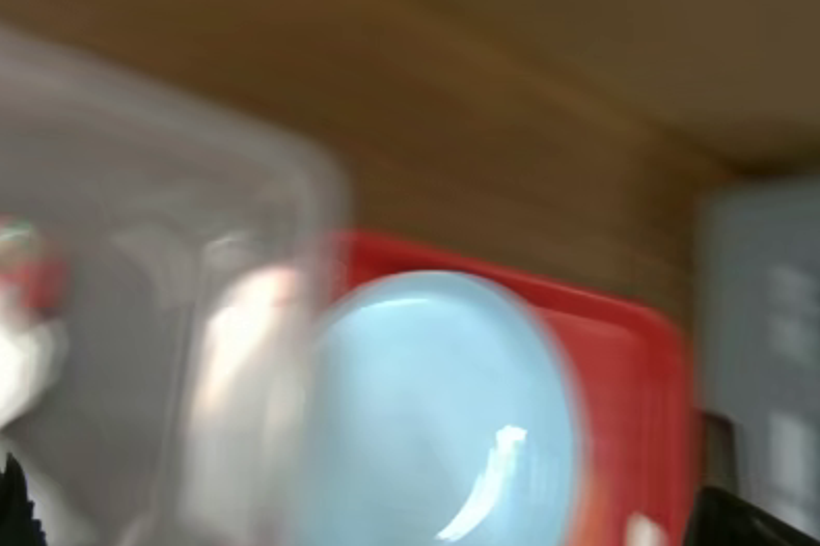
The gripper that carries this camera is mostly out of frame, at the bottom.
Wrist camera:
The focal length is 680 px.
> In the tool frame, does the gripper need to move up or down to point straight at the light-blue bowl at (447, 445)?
down
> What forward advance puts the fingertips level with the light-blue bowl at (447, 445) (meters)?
0.206 meters
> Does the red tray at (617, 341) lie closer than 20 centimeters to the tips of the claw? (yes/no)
no
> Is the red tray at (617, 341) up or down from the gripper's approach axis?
down
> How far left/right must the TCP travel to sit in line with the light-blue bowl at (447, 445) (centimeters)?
right 4.4 centimeters
